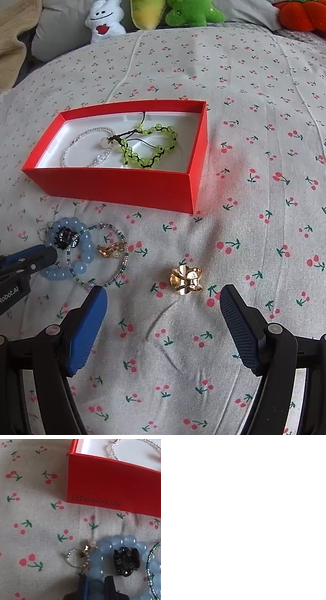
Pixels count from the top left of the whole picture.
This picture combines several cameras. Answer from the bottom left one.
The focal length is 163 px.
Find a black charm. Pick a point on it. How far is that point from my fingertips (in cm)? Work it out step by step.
Where the fingertips would meet: pixel (94, 583), depth ≈ 13.1 cm
Black charm: pixel (125, 563), depth ≈ 12.4 cm
Forward = object depth - fingertip depth = 12.4 - 13.1 = -0.7 cm
Right of the fingertips ≈ 2.4 cm
Down from the fingertips ≈ -1.7 cm
Straight-line distance = √(forward² + right² + down²) = √((-0.7)² + 2.4² + (-1.7)²) = 3.0 cm
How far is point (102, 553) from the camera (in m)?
0.13
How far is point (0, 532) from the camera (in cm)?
11.8
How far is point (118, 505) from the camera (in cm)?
13.9
